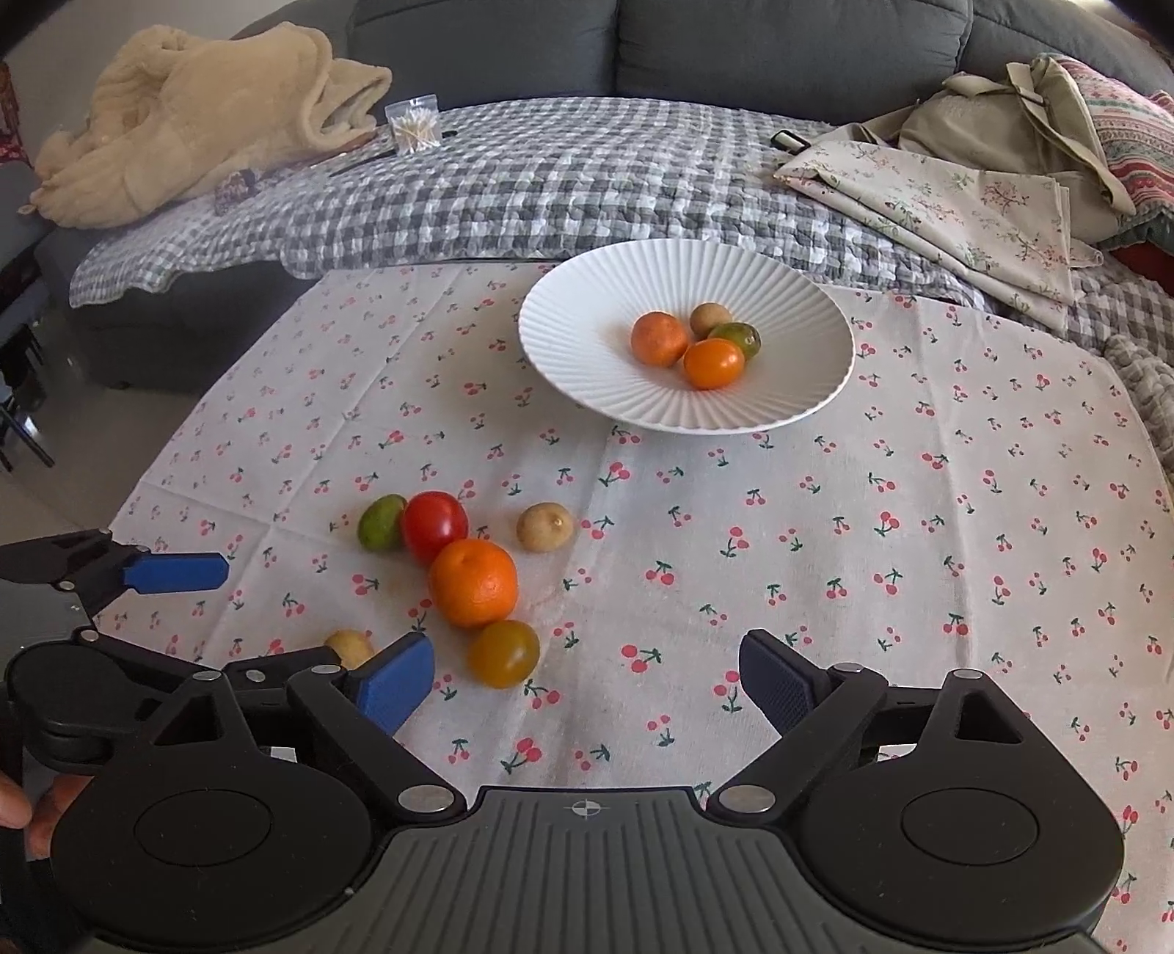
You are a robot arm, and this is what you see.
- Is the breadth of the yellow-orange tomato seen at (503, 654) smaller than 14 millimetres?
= No
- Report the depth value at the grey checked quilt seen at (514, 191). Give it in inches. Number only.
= 18.6
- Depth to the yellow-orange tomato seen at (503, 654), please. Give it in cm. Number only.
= 23.0
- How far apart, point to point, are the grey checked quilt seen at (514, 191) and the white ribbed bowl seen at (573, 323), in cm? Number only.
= 22.7
